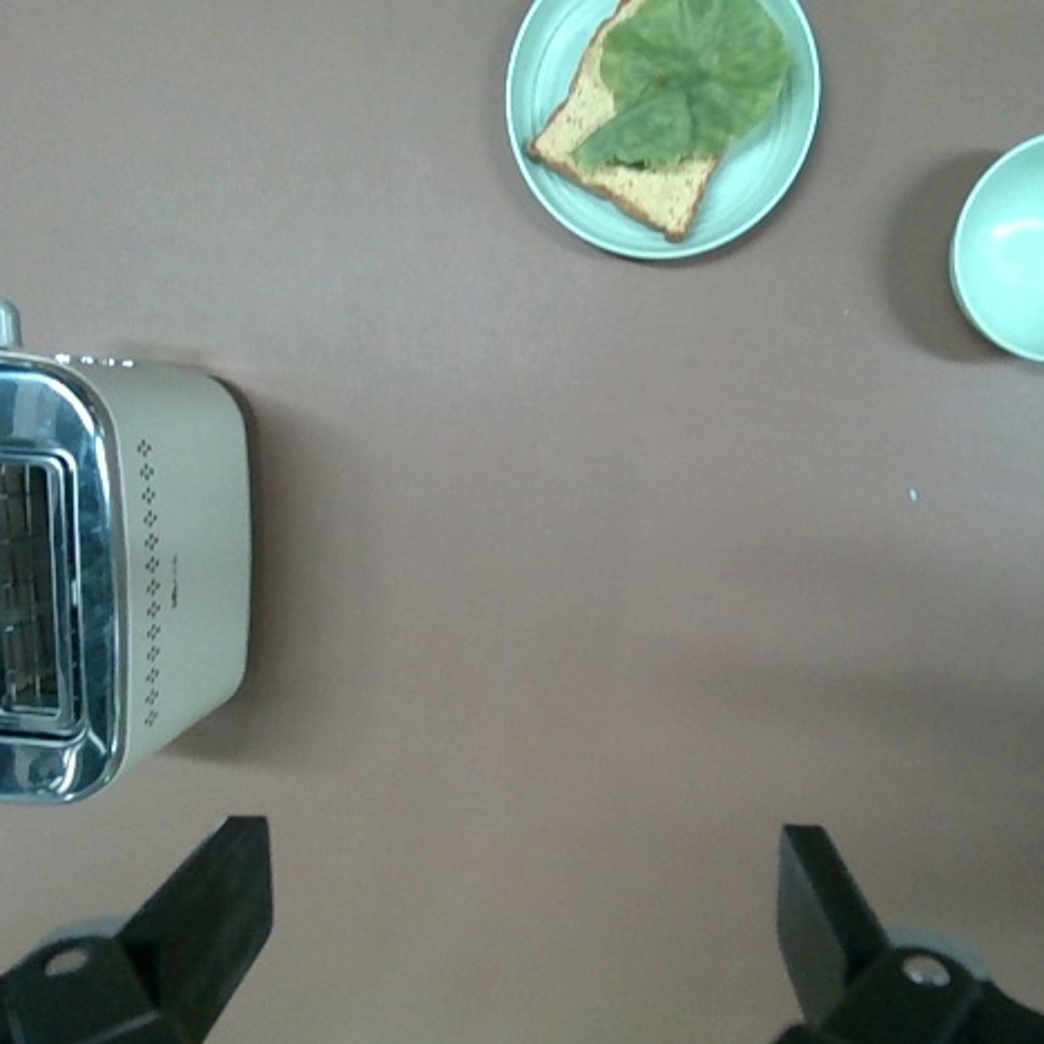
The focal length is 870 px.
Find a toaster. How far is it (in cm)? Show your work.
Pixel: (94, 474)
Edges: (55, 355), (55, 801)
Size in the image = 801 - 355 = 446 px
Real size ≈ 24.9 cm
Distance from the camera = focal length × real size / size in the image = 870 × 24.9 / 446 = 48.6 cm
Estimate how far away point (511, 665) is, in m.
0.634
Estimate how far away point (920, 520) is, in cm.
59.7
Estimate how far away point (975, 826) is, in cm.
62.8
